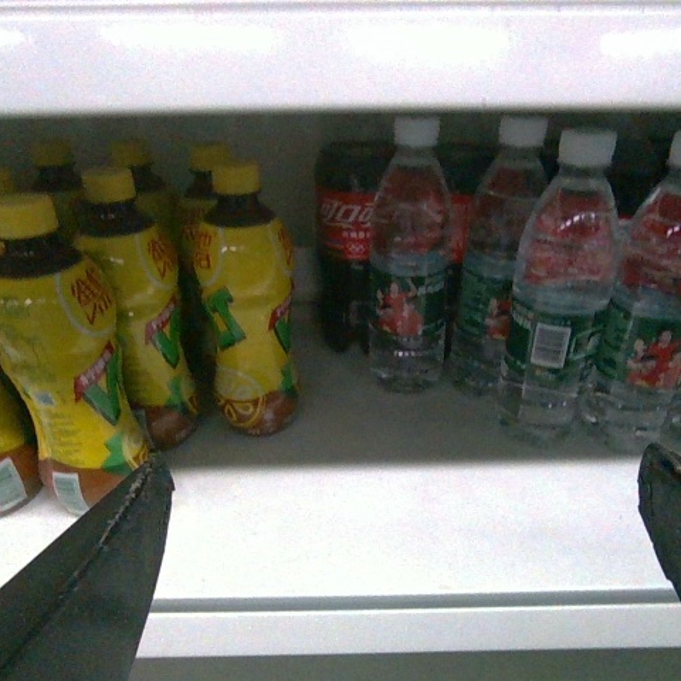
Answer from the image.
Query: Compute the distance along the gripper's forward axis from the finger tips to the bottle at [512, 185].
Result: approx. 33.7 centimetres
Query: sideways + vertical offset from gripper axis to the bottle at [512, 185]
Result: right 10.8 centimetres; down 3.0 centimetres
